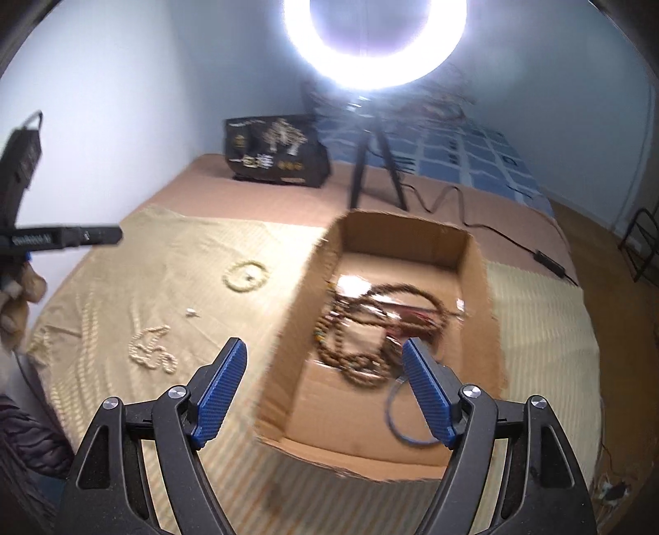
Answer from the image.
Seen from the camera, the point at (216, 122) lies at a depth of sixty-six centimetres.
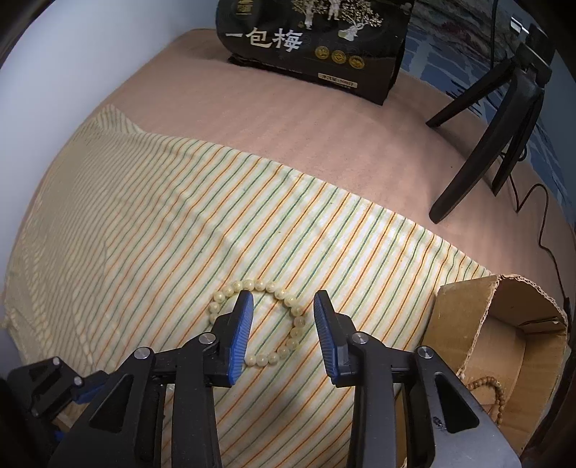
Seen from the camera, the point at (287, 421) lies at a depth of eleven centimetres.
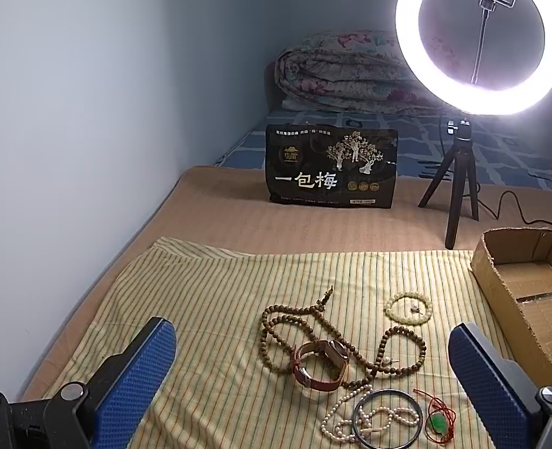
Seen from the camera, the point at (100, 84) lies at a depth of forty-four centimetres.
